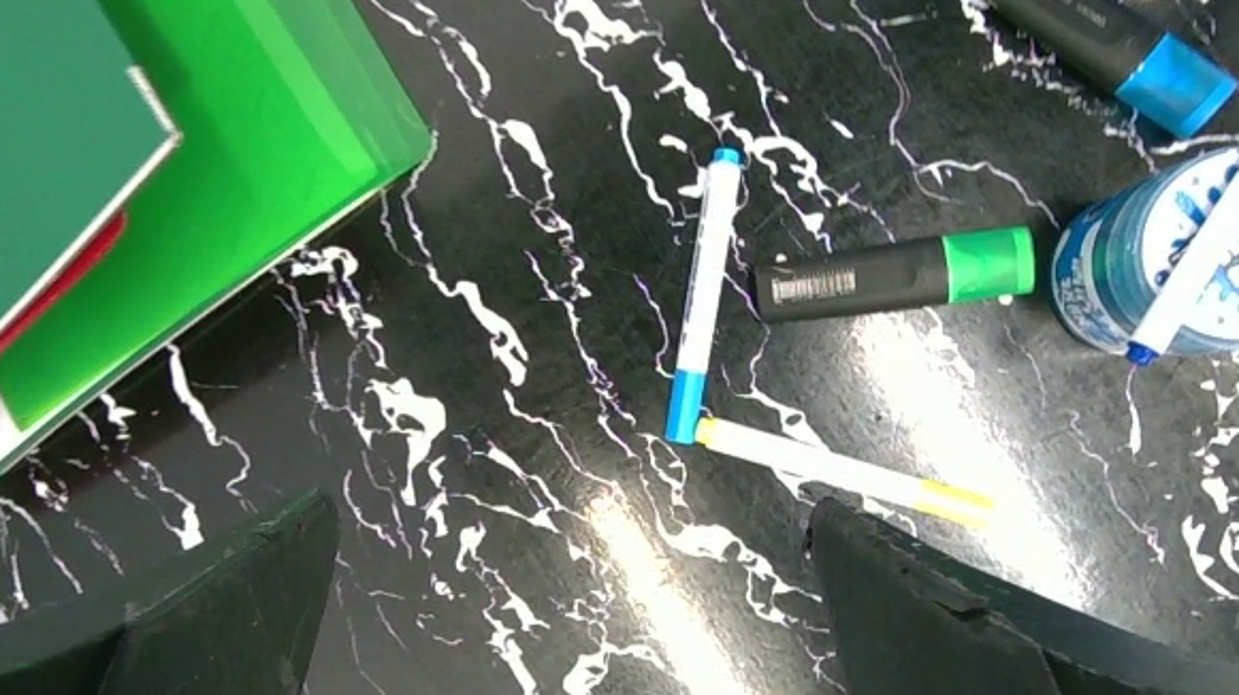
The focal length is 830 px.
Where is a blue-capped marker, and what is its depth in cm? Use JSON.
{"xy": [704, 291], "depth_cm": 34.5}
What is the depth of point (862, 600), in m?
0.125
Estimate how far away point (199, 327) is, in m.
0.391
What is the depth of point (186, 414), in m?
0.394
